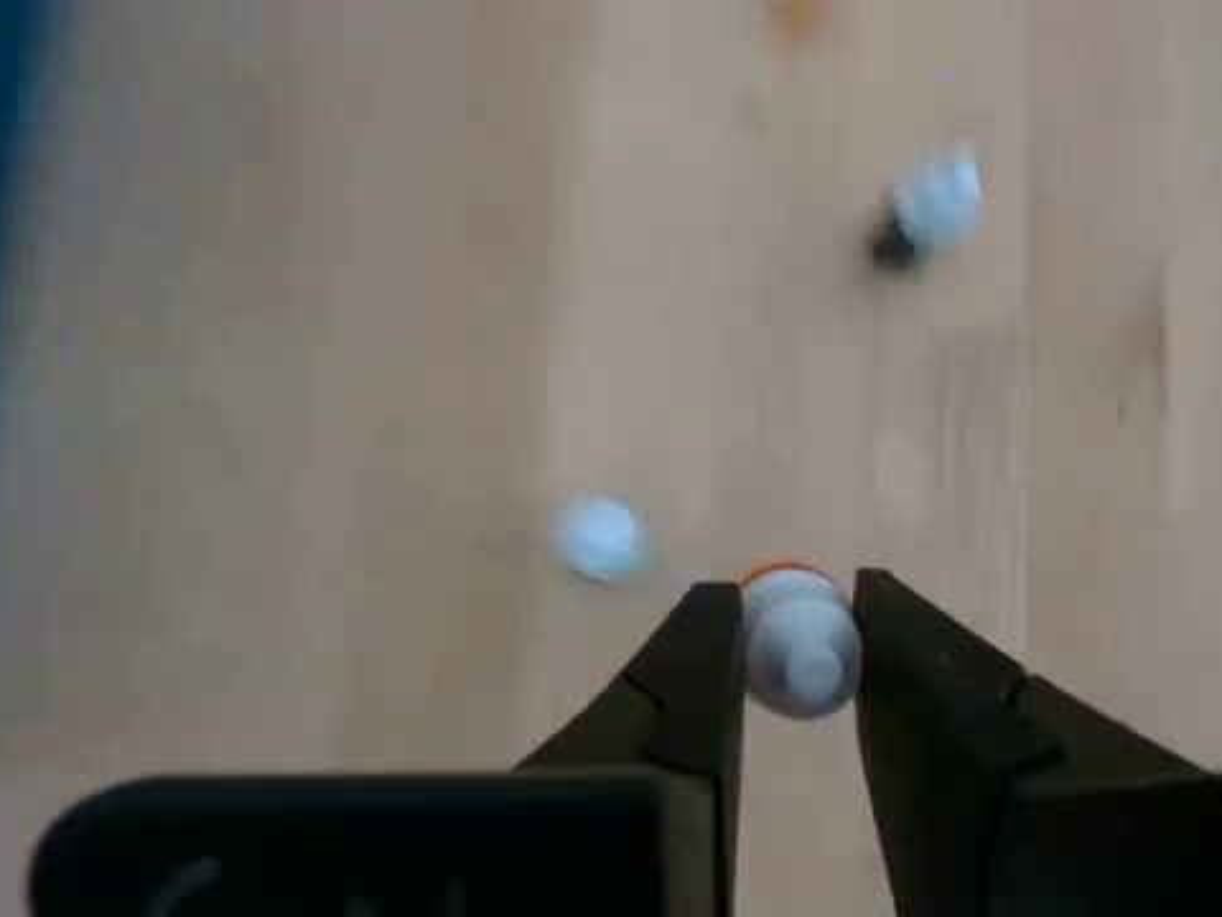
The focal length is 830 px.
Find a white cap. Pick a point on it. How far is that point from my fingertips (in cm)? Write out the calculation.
Where the fingertips would meet: pixel (796, 604), depth ≈ 10.9 cm
White cap: pixel (793, 635), depth ≈ 9.5 cm
Forward = object depth - fingertip depth = 9.5 - 10.9 = -1.4 cm
Right of the fingertips ≈ -0.2 cm
Down from the fingertips ≈ 0.1 cm
Total distance = sqrt(forward^2 + right^2 + down^2) = sqrt((-1.4)^2 + (-0.2)^2 + 0.1^2) = 1.4 cm
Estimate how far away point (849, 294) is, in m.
0.229
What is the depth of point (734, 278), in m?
0.225
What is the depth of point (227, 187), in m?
0.211
